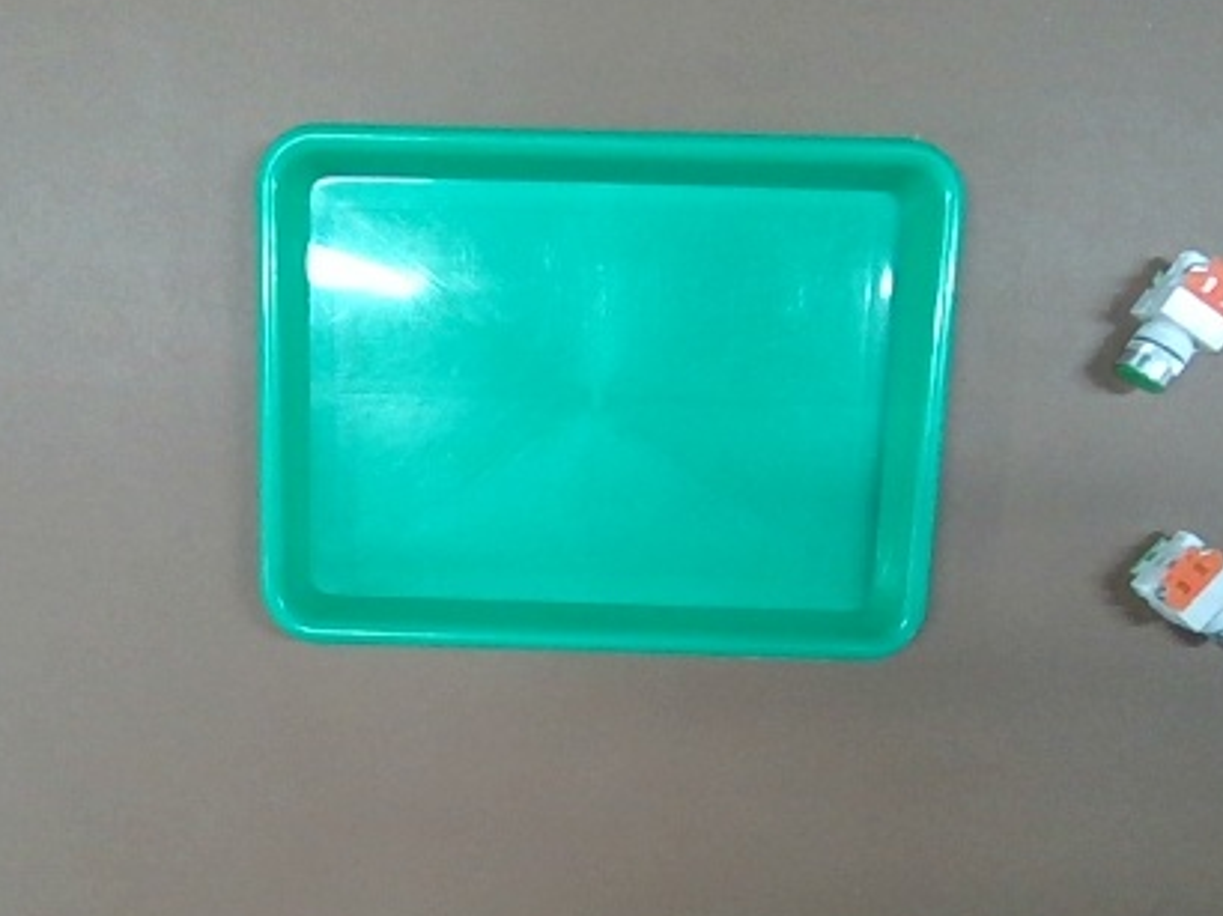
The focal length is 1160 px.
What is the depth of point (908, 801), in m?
0.63
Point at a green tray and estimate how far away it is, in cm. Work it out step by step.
Location: (604, 392)
Edge pixels: (259, 384), (942, 399)
Size in pixels = √((942 - 259)² + (399 - 384)²) = 683 px
Physical size ≈ 33.6 cm
Distance from the camera = focal length · physical size / size in pixels = 1160 · 33.6 / 683 = 57.1 cm
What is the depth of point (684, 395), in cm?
58.9
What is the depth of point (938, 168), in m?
0.54
